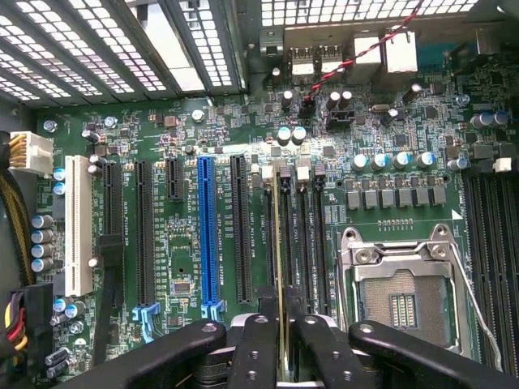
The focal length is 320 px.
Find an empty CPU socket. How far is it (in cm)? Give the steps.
Location: (401, 304)
Edges: (351, 293), (465, 290)
Apparent span = √((465 - 351)² + (293 - 290)²) = 114 px
Actual span ≈ 7.0 cm
Depth = focal length · actual span / apparent span = 320 · 7.0 / 114 = 19.6 cm
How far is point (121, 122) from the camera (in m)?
0.213
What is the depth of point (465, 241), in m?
0.196
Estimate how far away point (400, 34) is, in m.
0.179
